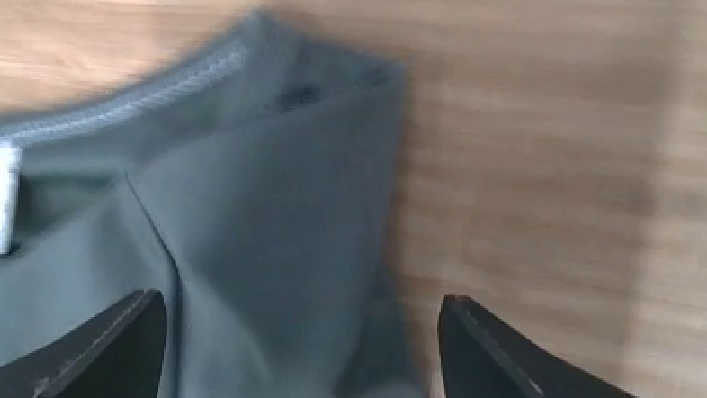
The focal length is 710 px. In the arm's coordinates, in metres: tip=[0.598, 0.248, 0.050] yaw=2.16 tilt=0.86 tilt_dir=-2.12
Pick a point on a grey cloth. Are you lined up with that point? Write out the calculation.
Grey cloth: at (225, 182)
Going straight down, the gripper lands at: (329, 292)
Error right in the picture ≈ -0.023 m
Error up in the picture ≈ 0.025 m
Picture right, in the arm's axes = (cos(yaw), sin(yaw)) = (cos(2.16), sin(2.16)) = (-0.556, 0.831)
Picture up, in the arm's axes = (-sin(yaw), cos(yaw)) = (-0.831, -0.556)
Move = error right * picture right + error up * picture up = -0.023 * (-0.556, 0.831) + 0.025 * (-0.831, -0.556) = (-0.008, -0.033) m
Target = tip + move = (0.598, 0.248) + (-0.008, -0.033) = (0.590, 0.215) m
Distance to move = sqrt((-0.008)^2 + (-0.033)^2) = 0.034 m
Lined up (within 0.02 m)? 0.034 >= 0.02, so no
